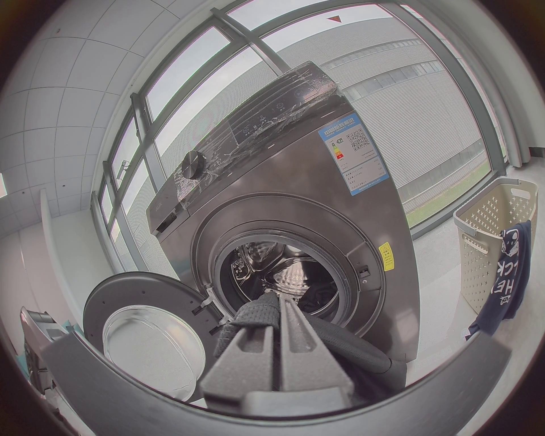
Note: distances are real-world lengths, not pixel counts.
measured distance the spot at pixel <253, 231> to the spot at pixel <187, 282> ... 12.1 inches
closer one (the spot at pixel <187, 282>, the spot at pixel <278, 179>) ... The spot at pixel <278, 179>
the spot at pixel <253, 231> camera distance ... 11.0 inches
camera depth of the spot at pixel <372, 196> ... 7.7 inches
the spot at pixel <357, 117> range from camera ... 7.0 inches
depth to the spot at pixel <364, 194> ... 7.9 inches
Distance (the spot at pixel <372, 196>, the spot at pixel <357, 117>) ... 4.8 inches
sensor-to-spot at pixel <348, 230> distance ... 8.9 inches
